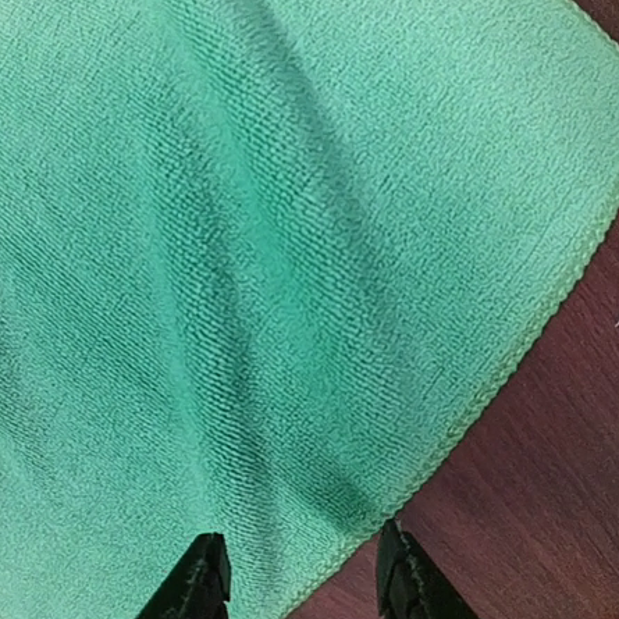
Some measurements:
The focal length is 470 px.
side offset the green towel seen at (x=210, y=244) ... left by 22 mm
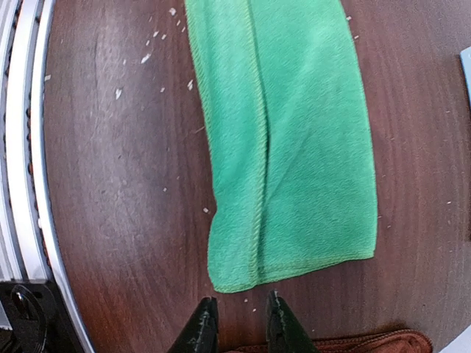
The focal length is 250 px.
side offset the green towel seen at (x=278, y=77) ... right by 27 mm
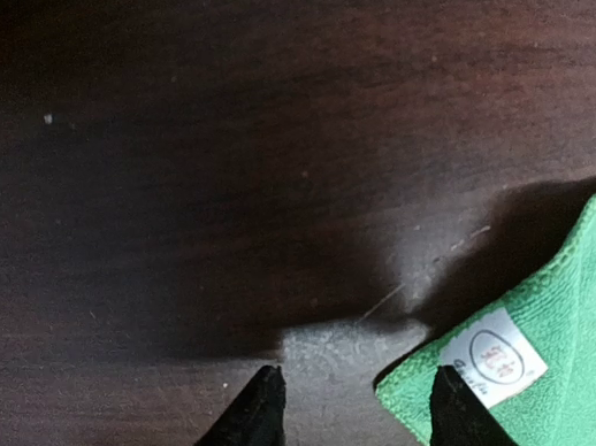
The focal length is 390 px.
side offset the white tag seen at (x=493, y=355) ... right by 38 mm
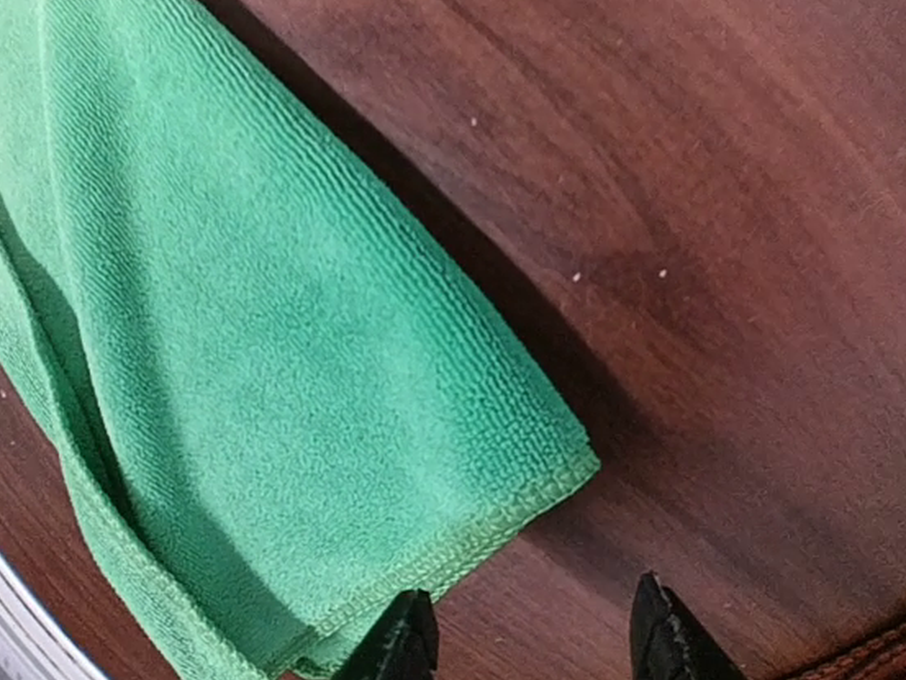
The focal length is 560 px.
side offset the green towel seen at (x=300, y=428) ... left by 53 mm
